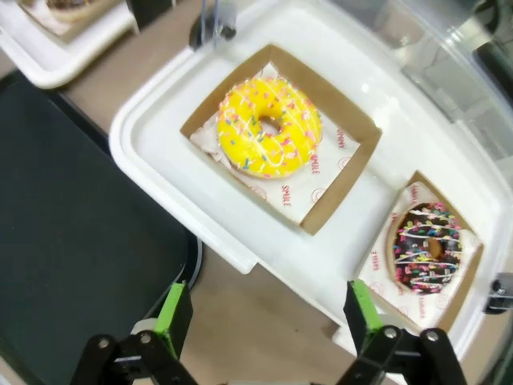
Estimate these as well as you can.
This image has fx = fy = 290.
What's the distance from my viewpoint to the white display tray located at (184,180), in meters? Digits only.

0.250

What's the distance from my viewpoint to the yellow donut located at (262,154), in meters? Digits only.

0.231

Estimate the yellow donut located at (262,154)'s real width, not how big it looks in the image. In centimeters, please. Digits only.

9.0

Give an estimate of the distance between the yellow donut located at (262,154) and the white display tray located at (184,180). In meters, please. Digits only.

0.073

